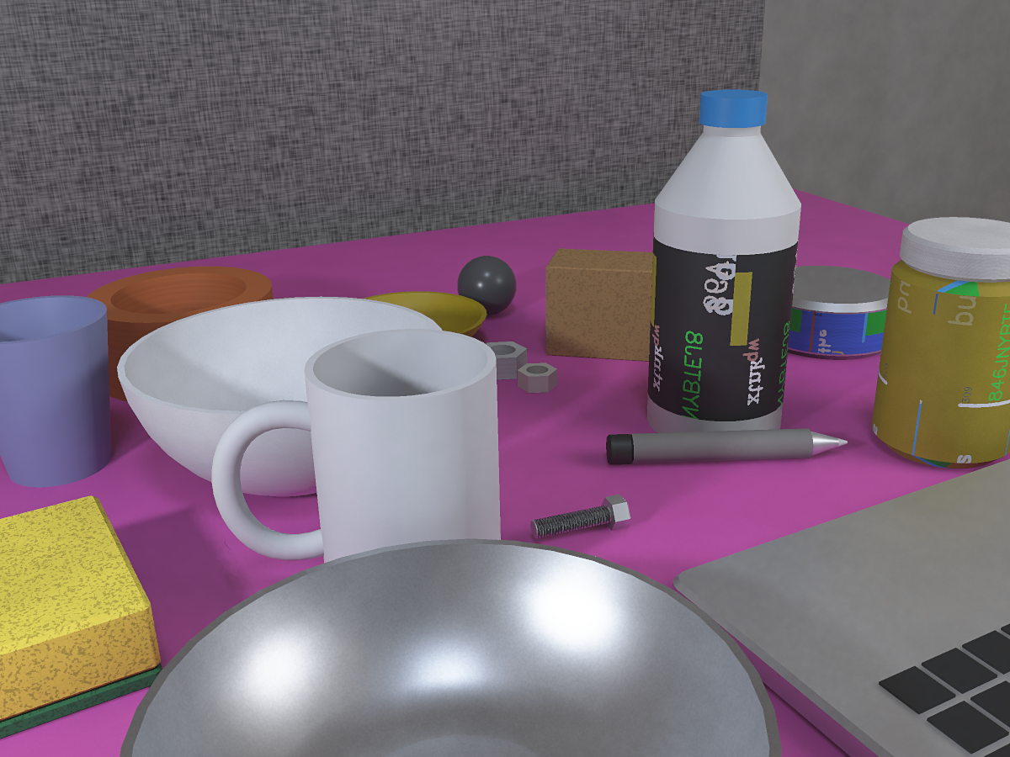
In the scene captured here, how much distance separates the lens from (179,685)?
0.289 metres

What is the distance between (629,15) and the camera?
0.988m

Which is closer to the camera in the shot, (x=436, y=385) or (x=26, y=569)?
(x=26, y=569)

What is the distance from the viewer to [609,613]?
1.082 feet

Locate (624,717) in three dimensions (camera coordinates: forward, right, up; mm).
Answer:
(312, 36, -103)

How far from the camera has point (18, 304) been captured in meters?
0.499

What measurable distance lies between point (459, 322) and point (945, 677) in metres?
0.392

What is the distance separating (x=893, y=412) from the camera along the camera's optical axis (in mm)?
485

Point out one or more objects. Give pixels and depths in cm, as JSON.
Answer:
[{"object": "bolt", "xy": [585, 518], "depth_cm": 43.0}, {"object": "bottle", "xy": [722, 277], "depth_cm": 47.1}]

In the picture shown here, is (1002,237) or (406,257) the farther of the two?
(406,257)

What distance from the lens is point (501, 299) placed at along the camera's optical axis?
26.60 inches

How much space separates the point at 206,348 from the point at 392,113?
47.0 cm

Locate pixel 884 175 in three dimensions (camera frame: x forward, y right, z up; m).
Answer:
(1.879, 0.693, 0.372)

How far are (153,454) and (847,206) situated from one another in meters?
0.692

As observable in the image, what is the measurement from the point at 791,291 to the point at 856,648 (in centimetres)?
20.0

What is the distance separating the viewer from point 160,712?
27.8cm

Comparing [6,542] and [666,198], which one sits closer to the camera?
[6,542]

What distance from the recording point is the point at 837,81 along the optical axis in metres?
1.767
